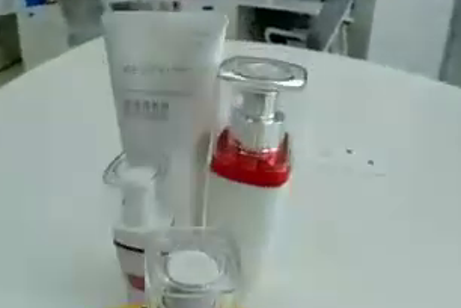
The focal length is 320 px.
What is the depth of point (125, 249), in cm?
15.9
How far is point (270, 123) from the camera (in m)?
0.134
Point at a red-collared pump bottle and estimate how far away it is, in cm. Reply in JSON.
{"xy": [250, 169], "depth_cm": 14.0}
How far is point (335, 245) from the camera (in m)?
0.260
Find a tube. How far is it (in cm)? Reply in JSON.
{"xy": [163, 53], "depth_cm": 13.7}
